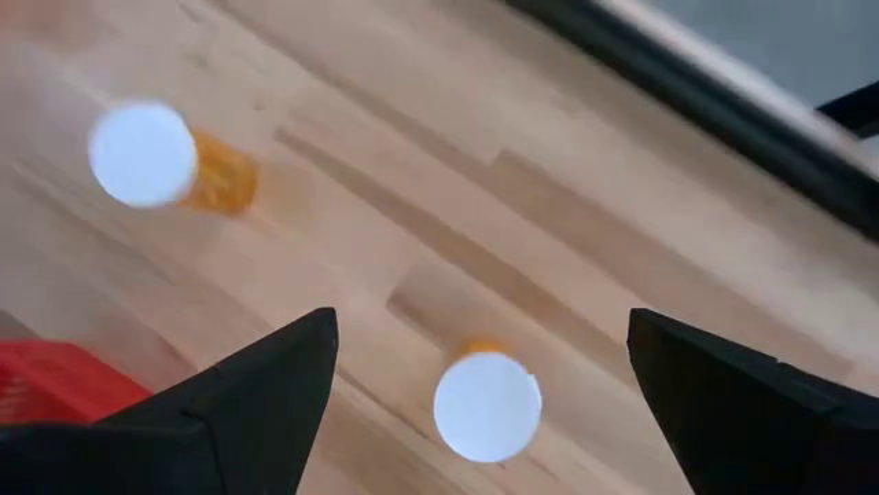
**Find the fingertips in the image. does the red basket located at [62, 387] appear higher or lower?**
In the image, the red basket located at [62, 387] appears lower than the fingertips.

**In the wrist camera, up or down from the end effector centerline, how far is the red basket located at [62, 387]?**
Should be 3.4 inches down.

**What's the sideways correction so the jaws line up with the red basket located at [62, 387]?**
About 7.9 inches to the left, I think.

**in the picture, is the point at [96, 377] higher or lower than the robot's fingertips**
The point at [96, 377] is lower in the picture.

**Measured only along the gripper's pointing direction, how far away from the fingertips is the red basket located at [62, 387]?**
Still 3.3 inches.

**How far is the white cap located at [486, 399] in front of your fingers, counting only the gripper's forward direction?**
2.2 inches in the pointing direction.

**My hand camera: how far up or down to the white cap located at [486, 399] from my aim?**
That's 2.7 inches down, gripper frame.

